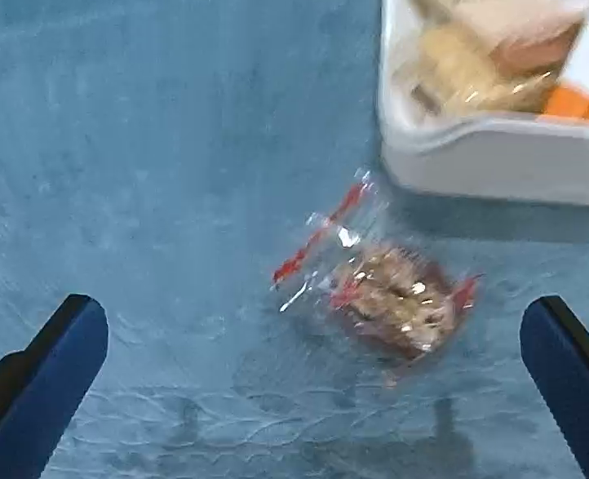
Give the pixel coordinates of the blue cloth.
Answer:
(147, 111)

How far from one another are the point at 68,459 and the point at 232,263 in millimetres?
130

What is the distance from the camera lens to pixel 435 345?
0.657 ft

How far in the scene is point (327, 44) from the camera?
272 millimetres

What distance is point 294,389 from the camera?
21.9 centimetres

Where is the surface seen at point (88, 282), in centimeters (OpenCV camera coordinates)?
(-10.3, 2.4, 23.7)

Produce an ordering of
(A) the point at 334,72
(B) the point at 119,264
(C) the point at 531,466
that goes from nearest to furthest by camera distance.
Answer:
1. (C) the point at 531,466
2. (B) the point at 119,264
3. (A) the point at 334,72

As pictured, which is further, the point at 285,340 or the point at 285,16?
the point at 285,16

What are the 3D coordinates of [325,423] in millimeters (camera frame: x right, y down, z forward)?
(13, 82, 214)

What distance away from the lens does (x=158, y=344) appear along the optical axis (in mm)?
228

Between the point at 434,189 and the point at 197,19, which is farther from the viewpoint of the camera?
the point at 197,19

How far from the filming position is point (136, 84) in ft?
0.886

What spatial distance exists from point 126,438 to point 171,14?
24.5 centimetres

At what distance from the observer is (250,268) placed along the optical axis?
0.236 metres

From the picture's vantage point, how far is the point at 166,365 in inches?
8.84

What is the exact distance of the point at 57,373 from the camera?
88mm

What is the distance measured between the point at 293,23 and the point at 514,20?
0.427 feet

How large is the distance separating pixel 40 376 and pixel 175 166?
0.603ft
